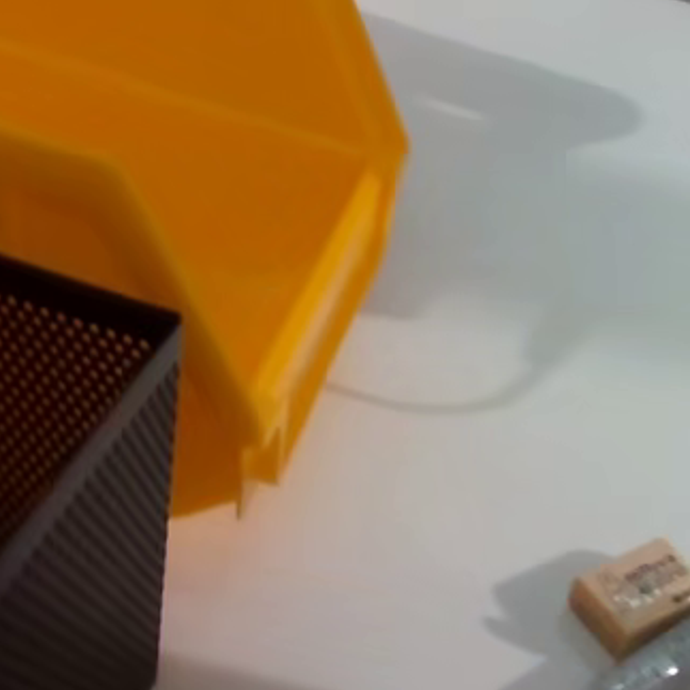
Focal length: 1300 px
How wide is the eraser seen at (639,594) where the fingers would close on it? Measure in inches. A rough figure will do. 1
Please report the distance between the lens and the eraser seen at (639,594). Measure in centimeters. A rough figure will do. 34
